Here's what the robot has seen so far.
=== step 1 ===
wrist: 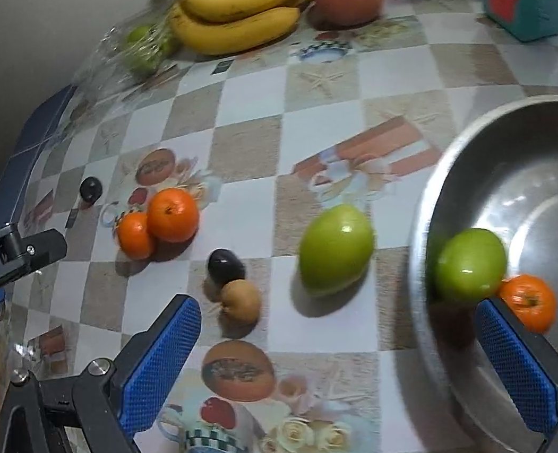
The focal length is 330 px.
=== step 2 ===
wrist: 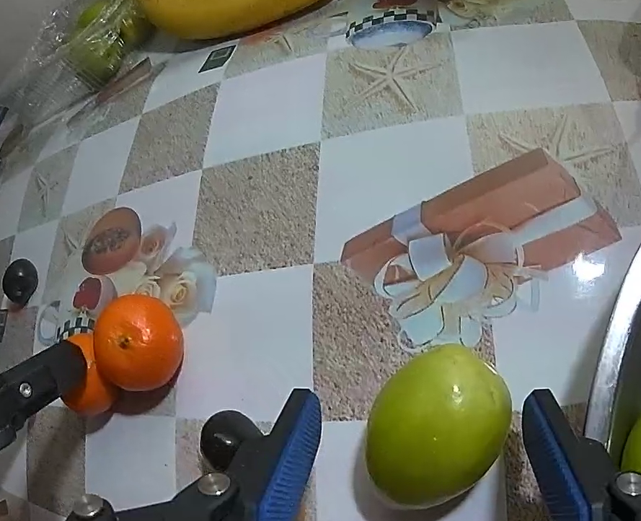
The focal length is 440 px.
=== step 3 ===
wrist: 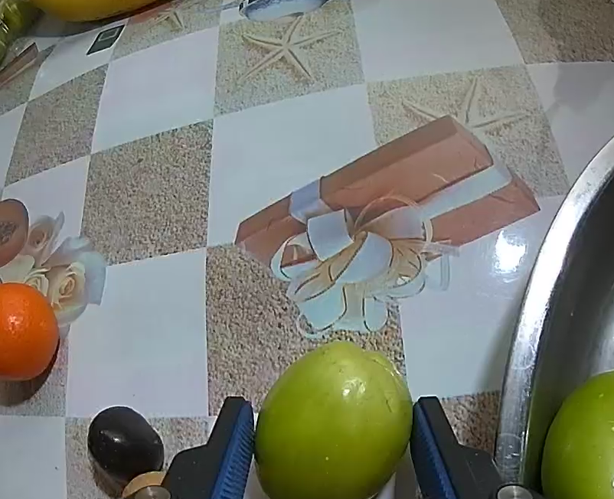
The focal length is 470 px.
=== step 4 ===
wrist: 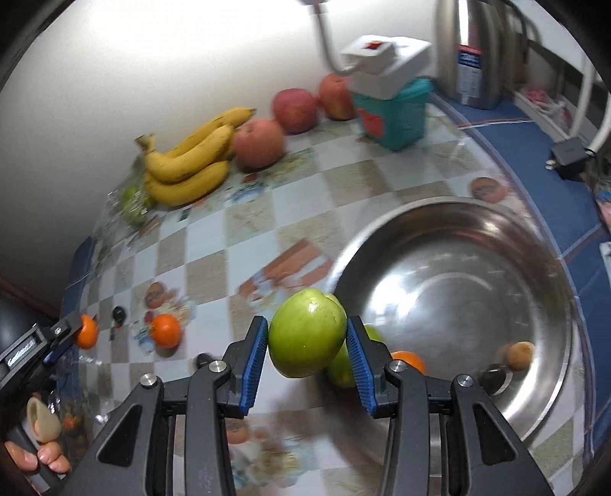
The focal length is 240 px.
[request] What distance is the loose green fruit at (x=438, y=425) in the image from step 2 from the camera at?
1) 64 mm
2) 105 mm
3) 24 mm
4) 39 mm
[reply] 2) 105 mm
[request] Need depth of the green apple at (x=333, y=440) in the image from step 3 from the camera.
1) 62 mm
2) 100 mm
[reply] 2) 100 mm
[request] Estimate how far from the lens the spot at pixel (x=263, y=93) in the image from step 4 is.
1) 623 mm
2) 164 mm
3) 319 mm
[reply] 3) 319 mm
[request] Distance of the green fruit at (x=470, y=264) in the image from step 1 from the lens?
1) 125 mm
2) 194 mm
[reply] 1) 125 mm
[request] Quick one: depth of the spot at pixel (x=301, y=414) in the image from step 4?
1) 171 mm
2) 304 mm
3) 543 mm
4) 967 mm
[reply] 1) 171 mm
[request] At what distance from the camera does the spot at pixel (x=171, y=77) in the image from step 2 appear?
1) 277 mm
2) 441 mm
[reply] 1) 277 mm
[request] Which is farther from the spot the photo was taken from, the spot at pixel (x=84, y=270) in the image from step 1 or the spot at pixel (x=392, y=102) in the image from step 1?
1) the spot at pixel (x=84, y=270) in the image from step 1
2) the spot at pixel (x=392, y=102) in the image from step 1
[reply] 1) the spot at pixel (x=84, y=270) in the image from step 1
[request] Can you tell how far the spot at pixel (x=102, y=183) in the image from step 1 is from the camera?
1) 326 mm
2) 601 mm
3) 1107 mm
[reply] 1) 326 mm
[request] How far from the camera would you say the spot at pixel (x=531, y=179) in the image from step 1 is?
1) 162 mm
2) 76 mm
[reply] 1) 162 mm
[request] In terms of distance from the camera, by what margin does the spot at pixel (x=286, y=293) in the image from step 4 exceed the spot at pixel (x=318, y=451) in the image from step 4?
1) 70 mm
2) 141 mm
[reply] 1) 70 mm
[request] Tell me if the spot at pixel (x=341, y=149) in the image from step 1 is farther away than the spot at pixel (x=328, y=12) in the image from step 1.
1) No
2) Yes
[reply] 1) No
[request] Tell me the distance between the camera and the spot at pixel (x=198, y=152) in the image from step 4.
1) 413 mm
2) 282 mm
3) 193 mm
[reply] 2) 282 mm
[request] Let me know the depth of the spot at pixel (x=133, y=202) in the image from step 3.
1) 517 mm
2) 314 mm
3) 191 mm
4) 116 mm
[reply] 3) 191 mm
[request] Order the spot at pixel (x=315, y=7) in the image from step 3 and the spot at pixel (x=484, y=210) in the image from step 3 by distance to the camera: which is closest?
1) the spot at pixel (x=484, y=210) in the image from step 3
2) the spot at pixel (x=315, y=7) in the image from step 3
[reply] 1) the spot at pixel (x=484, y=210) in the image from step 3
